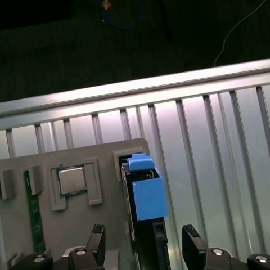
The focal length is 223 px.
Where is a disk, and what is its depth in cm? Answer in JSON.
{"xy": [144, 194], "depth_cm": 14.7}
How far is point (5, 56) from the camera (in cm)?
110.2
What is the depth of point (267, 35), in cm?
117.2
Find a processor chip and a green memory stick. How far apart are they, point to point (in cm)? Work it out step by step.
Processor chip: at (73, 180), depth ≈ 28.5 cm
Green memory stick: at (35, 216), depth ≈ 27.6 cm
Gap across the image ≈ 6.4 cm
Depth gap = 28.5 - 27.6 = 0.9 cm
Total distance = √(gap across the image² + depth gap²) = √(6.4² + 0.9²) = 6.5 cm
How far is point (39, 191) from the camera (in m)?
0.280
